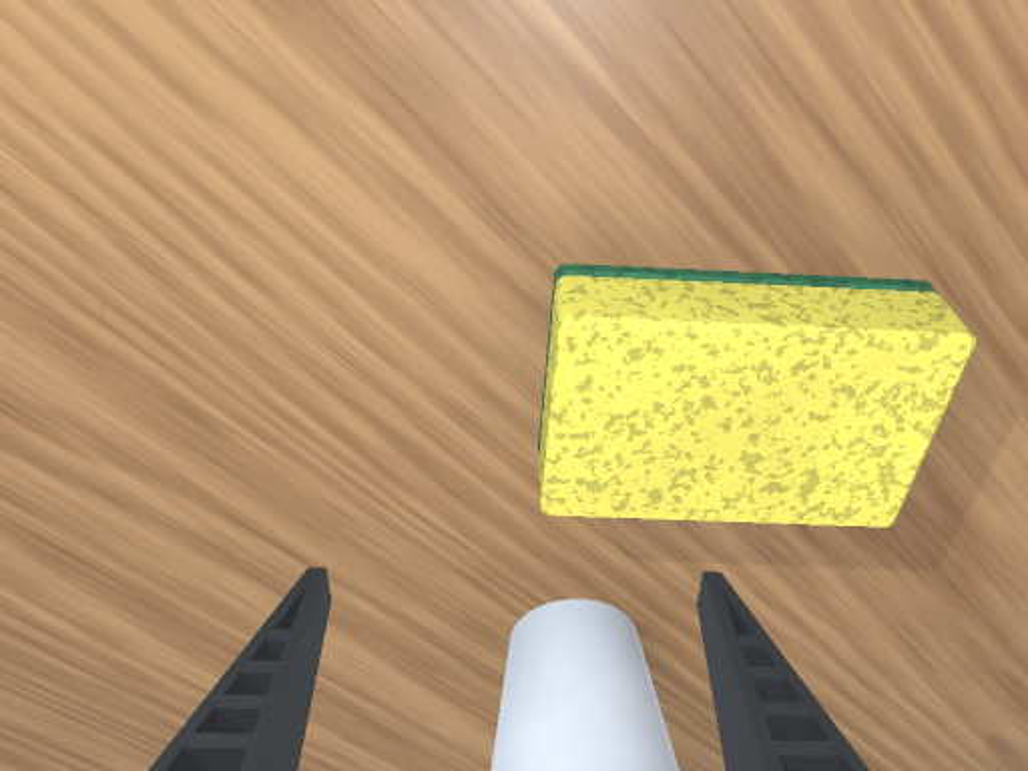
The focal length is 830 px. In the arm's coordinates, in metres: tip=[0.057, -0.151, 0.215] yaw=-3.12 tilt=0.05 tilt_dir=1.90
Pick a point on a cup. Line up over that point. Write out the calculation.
Cup: at (579, 695)
Spot straight below the gripper: (512, 254)
Offset right in the picture ≈ 0.023 m
Offset up in the picture ≈ -0.144 m
Picture right, in the arm's axes = (cos(yaw), sin(yaw)) = (cos(-3.12), sin(-3.12)) = (-1.000, -0.022)
Picture up, in the arm's axes = (-sin(yaw), cos(yaw)) = (0.022, -1.000)
Move = offset right × picture right + offset up × picture up = 0.023 × (-1.000, -0.022) + (-0.144) × (0.022, -1.000) = (-0.026, 0.143) m
Target = tip + move = (0.057, -0.151) + (-0.026, 0.143) = (0.031, -0.008) m
Distance to move = √((-0.026)² + 0.143²) = 0.145 m
Lined up to begin with (within 0.02 m)? 0.145 ≥ 0.02, so no
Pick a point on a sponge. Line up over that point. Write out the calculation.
Sponge: at (741, 394)
Spot straight below the gripper: (512, 254)
Offset right in the picture ≈ 0.062 m
Offset up in the picture ≈ -0.026 m
Picture right, in the arm's axes = (cos(yaw), sin(yaw)) = (cos(-3.12), sin(-3.12)) = (-1.000, -0.022)
Picture up, in the arm's axes = (-sin(yaw), cos(yaw)) = (0.022, -1.000)
Move = offset right × picture right + offset up × picture up = 0.062 × (-1.000, -0.022) + (-0.026) × (0.022, -1.000) = (-0.063, 0.025) m
Target = tip + move = (0.057, -0.151) + (-0.063, 0.025) = (-0.006, -0.126) m
Distance to move = √((-0.063)² + 0.025²) = 0.068 m
Lined up to begin with (within 0.02 m)? 0.068 ≥ 0.02, so no
